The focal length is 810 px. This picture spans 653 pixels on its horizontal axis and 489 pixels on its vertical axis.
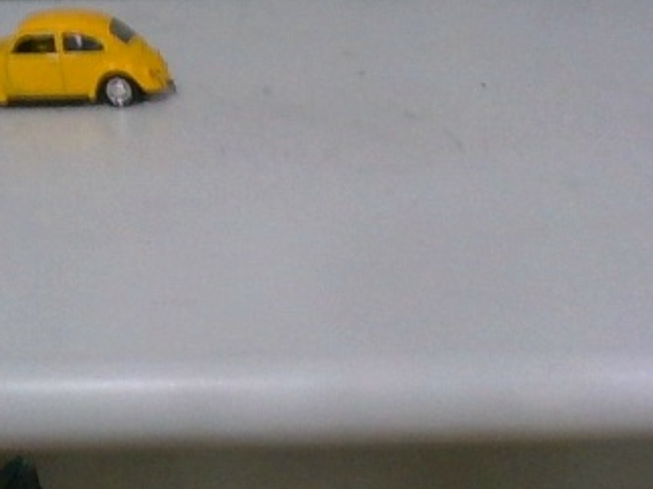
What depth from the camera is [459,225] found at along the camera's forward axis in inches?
13.49

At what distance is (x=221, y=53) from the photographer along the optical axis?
1.777 ft

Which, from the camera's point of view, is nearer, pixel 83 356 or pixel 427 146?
pixel 83 356

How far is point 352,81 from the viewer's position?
0.498 m

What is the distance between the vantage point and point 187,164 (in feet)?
1.294

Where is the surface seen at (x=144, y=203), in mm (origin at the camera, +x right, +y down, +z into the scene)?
(-82, -18, 359)

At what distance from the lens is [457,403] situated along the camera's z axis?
245mm

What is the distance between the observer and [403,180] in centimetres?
38.1

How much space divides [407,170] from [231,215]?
93 mm

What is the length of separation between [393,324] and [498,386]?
0.043 metres

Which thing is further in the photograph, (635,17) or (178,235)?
(635,17)

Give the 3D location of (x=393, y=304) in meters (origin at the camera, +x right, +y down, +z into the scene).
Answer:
(0.023, 0.021, 0.285)

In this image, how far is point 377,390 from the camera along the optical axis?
0.804 feet

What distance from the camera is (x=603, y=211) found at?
0.357 metres

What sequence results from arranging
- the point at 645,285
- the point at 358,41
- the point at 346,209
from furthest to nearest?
the point at 358,41 → the point at 346,209 → the point at 645,285

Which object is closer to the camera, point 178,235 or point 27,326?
point 27,326

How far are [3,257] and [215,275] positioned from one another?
0.287 ft

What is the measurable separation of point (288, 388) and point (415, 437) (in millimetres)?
41

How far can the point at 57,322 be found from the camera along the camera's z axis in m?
0.271

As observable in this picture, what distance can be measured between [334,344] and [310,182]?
0.130 meters

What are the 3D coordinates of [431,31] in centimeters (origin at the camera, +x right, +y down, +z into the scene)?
(7.4, -15.1, 58.7)

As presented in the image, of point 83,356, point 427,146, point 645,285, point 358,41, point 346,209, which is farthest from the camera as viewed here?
point 358,41

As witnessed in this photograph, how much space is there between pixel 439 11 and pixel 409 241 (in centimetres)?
34.7
